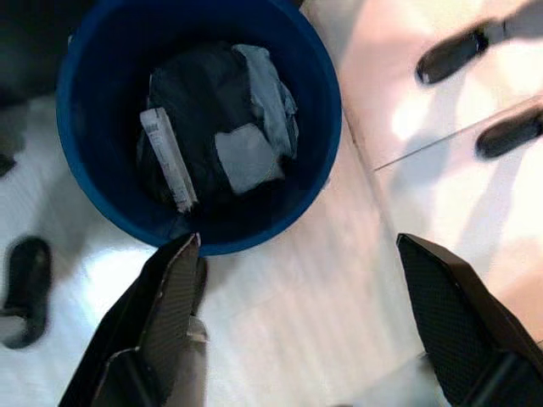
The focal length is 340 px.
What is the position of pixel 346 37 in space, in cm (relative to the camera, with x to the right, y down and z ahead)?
(15.0, -32.3, 68.7)

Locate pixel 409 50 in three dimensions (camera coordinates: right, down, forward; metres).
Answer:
(0.285, -0.307, 0.709)

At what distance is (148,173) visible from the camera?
1.561 ft

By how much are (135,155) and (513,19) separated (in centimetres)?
68.1

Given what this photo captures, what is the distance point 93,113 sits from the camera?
1.254ft

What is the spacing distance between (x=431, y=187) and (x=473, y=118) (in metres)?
0.182

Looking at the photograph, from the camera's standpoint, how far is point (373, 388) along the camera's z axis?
0.674 meters

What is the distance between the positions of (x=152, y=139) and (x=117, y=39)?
0.130 metres

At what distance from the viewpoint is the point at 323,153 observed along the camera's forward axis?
1.371ft

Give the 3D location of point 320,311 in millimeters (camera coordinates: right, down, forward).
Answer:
(94, 217, 661)

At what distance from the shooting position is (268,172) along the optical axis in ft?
1.560

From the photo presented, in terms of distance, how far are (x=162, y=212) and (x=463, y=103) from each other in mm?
655

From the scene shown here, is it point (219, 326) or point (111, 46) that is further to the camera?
point (219, 326)

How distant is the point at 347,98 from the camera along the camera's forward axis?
0.684m

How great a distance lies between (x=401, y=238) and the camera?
0.374ft

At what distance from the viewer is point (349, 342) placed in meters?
0.669

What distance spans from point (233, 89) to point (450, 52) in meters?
0.485

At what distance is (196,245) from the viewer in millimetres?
110

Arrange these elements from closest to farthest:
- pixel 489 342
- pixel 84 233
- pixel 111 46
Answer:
pixel 489 342 < pixel 111 46 < pixel 84 233

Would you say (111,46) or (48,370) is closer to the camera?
(111,46)

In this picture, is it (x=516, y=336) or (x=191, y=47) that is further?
(x=191, y=47)

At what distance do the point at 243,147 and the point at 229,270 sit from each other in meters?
0.266

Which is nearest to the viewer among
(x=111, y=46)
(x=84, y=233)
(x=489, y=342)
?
(x=489, y=342)
